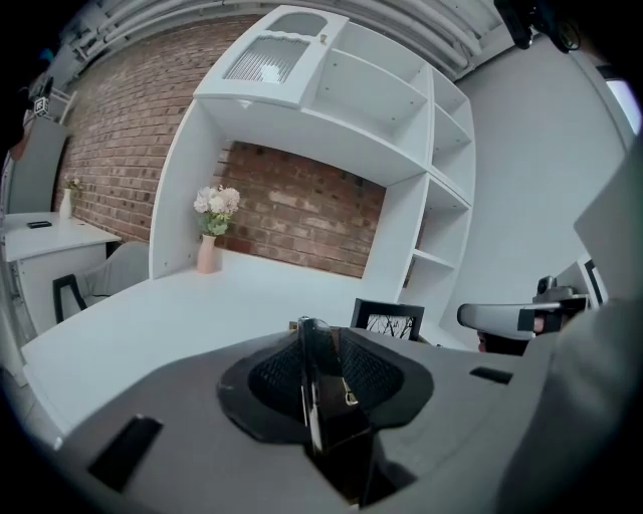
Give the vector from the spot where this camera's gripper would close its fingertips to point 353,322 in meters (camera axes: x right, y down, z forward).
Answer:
(0.028, 0.025, 0.057)

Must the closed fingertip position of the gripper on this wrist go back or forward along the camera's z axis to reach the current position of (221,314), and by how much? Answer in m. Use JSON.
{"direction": "forward", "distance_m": 0.179}

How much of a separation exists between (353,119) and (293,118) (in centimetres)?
37.9

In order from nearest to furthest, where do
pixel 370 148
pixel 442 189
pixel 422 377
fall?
pixel 422 377
pixel 370 148
pixel 442 189

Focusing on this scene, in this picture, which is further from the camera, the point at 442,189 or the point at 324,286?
the point at 324,286

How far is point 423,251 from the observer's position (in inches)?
25.58

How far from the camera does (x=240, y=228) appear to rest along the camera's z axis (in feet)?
1.915

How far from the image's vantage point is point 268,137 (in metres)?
0.420

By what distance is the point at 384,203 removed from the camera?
1.954 feet

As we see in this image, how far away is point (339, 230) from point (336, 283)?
236 millimetres

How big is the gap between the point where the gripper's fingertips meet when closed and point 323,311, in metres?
0.359

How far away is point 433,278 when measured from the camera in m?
0.565

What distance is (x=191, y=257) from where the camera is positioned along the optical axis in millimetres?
461

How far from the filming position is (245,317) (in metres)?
0.311

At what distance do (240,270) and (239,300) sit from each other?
202 mm

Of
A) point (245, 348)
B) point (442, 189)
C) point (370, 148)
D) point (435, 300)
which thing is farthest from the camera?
point (435, 300)

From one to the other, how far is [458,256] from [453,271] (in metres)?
0.062

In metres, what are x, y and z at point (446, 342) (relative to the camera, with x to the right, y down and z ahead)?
(0.413, 0.292, 0.382)

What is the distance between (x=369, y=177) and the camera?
0.563 metres

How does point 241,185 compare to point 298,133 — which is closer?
point 298,133

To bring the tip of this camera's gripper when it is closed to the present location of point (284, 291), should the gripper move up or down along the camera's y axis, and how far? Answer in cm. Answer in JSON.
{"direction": "down", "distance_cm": 7.4}

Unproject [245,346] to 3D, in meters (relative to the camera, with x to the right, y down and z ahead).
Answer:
(-0.039, 0.046, 0.065)

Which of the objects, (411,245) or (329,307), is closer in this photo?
(411,245)

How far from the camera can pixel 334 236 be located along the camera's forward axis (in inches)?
26.46

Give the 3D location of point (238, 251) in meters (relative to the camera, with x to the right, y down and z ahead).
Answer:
(-0.358, -0.018, 0.598)

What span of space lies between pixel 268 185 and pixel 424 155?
58.0 cm

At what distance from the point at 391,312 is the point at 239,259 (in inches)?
21.21
